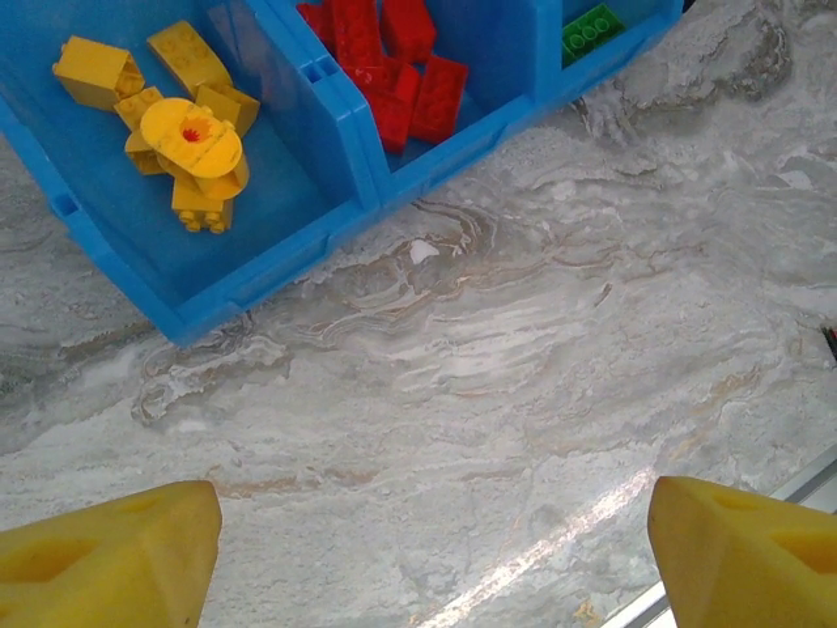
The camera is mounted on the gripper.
Would the sorted red lego at (434, 117) go between two walls 2.1 cm apart?
Options: Yes | No
=> No
Does the green brick at (597, 26) or the yellow brick at (100, 75) sit farther from the camera?
Options: the green brick | the yellow brick
=> the green brick
How far does the sorted red lego at (434, 117) lie from the point of view of this shot?
Options: 9.1 cm | 4.4 cm | 39.5 cm | 19.0 cm
=> 39.5 cm
